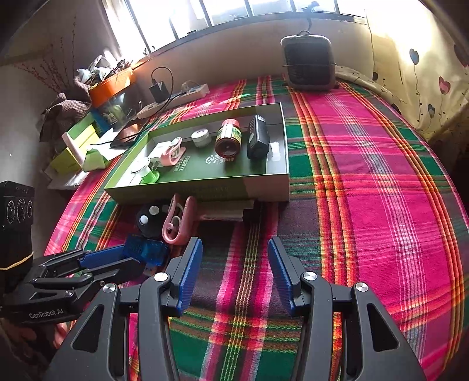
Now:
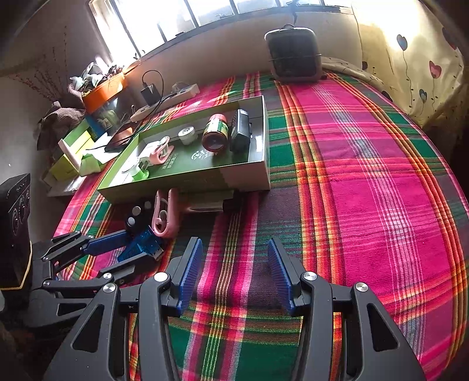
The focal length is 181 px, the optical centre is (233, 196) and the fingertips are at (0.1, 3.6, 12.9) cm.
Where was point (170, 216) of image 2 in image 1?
[184, 223]
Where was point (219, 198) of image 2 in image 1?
[237, 207]
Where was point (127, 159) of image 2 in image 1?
[136, 159]
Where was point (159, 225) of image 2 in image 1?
[170, 230]
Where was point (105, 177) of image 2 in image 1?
[111, 176]
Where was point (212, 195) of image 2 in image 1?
[229, 204]
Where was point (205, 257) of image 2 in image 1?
[224, 266]
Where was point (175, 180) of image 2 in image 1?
[190, 185]
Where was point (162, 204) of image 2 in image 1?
[177, 210]
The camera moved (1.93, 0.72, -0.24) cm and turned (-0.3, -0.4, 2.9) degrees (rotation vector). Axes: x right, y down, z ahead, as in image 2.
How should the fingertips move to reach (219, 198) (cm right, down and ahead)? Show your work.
In image 1: (237, 207)
Lens distortion: small
With the camera's turn undone = (237, 207) rotated by (0.3, 0.4, -2.9) degrees = (239, 206)
Disparity in x = 239 − 219 = 20 px
Pixels from centre = 239 − 233 = 6 px
Depth = (focal length × move right − pixels from centre × move ahead) / disparity = (181 × 1.93 − 6 × (-0.24)) / 20 = (349.33 − (-1.44)) / 20 = 350.77 / 20 = 17.5 cm
Right of the camera = (x − centre x) × depth / focal length = (219 − 233) × 17.5 / 181 = -1.4 cm
Down from the camera = (y − centre y) × depth / focal length = (198 − 196) × 17.5 / 181 = 0.2 cm
Offset = (right, down, depth) − fingertips = (-1.4, 0.2, 17.5) − (0.1, 3.6, 12.9) = (-1.5, -3.4, 4.6) cm
Between the fingers? no
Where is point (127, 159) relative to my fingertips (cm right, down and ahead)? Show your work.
In image 1: (136, 159)
Lens distortion: too large to triangulate
Depth by eye ≈ 27.6 cm
Right of the camera ≈ -18.7 cm
Down from the camera ≈ -6.5 cm
Offset = (right, down, depth) − fingertips = (-18.7, -6.5, 27.6) − (0.1, 3.6, 12.9) = (-18.8, -10.1, 14.7) cm
Between the fingers? no
